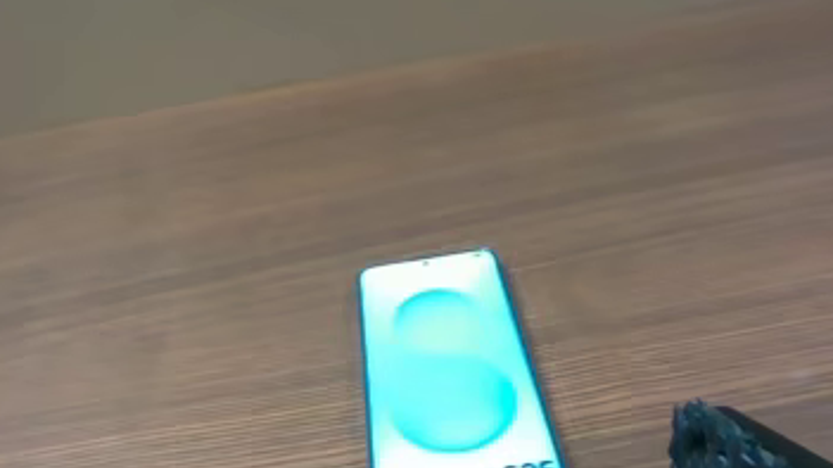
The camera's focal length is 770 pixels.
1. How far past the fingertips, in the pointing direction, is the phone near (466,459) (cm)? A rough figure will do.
About 14 centimeters.
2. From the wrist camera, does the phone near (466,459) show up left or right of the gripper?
Right.
